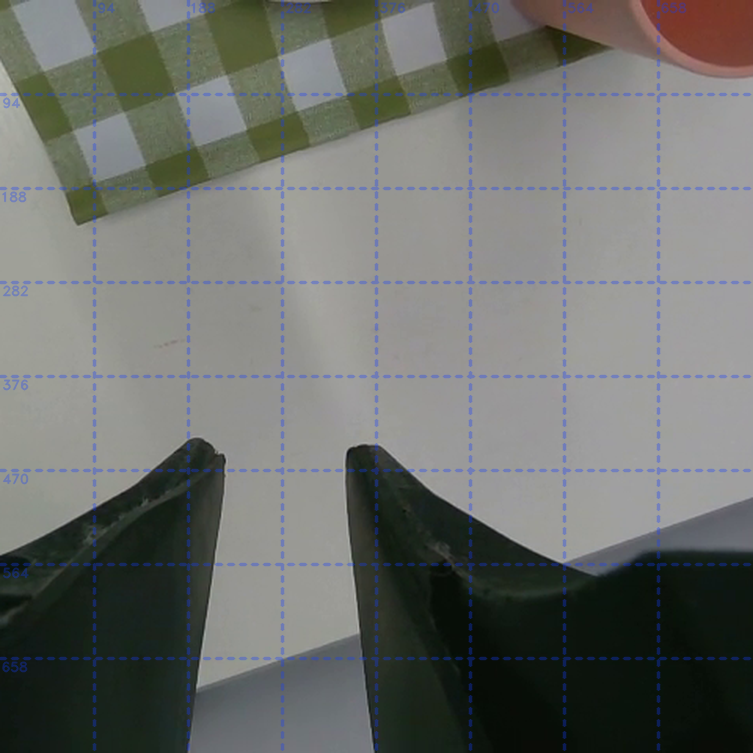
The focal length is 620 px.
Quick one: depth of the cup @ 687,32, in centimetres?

21.3 cm, roughly.

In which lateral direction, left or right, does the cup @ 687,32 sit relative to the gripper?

Right, that's it.

